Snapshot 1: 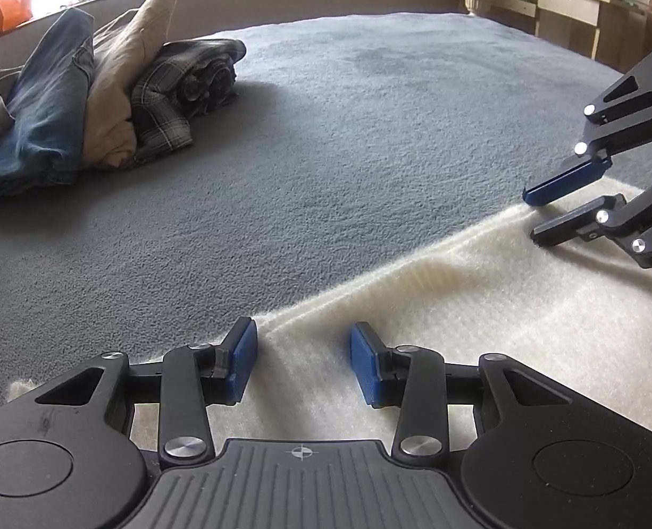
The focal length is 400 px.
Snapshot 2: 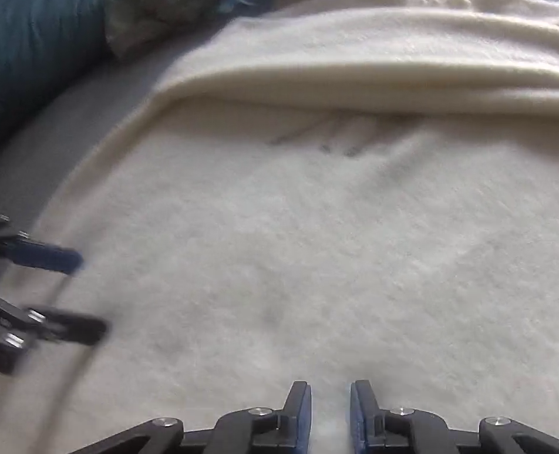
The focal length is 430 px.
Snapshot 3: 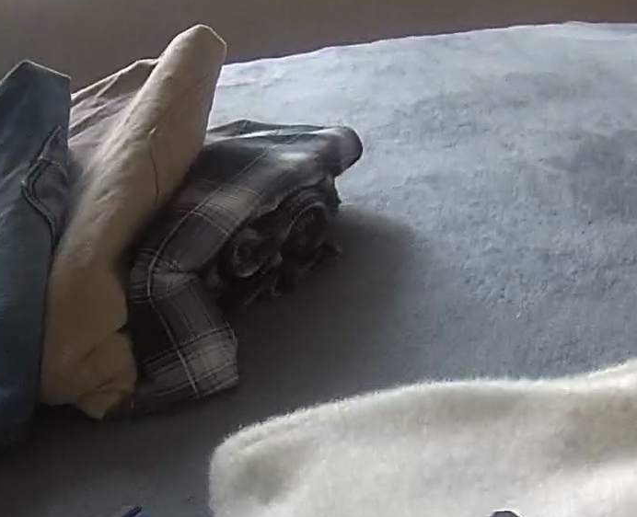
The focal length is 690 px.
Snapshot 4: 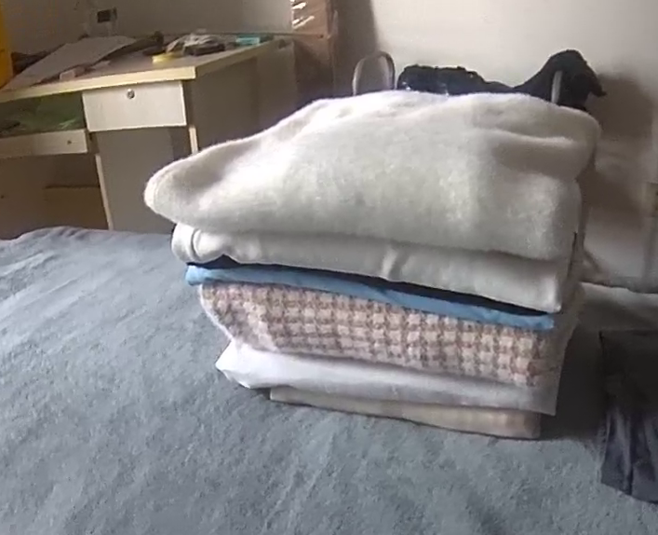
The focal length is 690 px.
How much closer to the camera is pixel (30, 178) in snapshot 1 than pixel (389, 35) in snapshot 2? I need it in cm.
6.6
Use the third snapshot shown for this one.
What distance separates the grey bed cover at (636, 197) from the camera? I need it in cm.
44.7
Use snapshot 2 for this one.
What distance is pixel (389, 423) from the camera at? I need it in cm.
9.2
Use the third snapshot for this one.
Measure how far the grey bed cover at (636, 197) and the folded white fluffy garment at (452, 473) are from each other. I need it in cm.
31.0
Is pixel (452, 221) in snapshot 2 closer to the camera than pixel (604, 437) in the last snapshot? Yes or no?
yes
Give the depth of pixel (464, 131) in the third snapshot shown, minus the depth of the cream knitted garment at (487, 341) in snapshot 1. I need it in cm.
41.6
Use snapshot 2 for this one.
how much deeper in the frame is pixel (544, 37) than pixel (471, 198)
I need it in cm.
5.9
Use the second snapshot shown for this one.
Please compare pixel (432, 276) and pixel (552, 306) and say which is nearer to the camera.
pixel (552, 306)
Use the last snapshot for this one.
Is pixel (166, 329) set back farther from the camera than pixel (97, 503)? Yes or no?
yes
